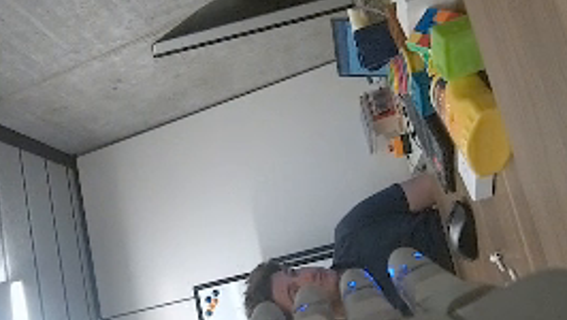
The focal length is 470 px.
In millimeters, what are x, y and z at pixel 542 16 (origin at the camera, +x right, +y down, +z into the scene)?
(184, -93, 415)

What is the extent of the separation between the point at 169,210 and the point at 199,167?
0.843ft

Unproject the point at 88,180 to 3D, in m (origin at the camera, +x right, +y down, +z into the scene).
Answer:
(-1.091, 0.100, 2.481)

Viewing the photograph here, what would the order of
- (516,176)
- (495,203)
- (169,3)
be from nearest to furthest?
(516,176), (495,203), (169,3)

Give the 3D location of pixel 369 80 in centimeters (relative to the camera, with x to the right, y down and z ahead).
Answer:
(37.3, -32.8, 242.3)

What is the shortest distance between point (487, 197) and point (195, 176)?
180.1cm

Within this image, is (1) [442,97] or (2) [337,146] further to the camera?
(2) [337,146]

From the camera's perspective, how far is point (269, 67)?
2.321 m

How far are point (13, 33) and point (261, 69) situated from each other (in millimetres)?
1129

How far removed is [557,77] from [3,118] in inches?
82.60

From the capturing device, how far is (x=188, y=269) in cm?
231.2

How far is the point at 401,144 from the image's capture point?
2.128 meters

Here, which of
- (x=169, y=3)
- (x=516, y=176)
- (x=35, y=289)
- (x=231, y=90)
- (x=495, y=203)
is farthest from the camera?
(x=231, y=90)

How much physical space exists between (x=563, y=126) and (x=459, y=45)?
0.925ft

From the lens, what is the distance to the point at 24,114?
195.6 centimetres

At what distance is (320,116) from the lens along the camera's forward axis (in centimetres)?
243.1

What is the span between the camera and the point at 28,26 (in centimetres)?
148.3

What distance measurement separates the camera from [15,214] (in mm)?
1902

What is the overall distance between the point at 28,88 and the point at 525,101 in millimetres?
1833

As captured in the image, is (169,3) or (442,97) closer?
(442,97)

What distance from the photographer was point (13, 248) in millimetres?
1826

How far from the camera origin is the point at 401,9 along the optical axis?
0.802 metres
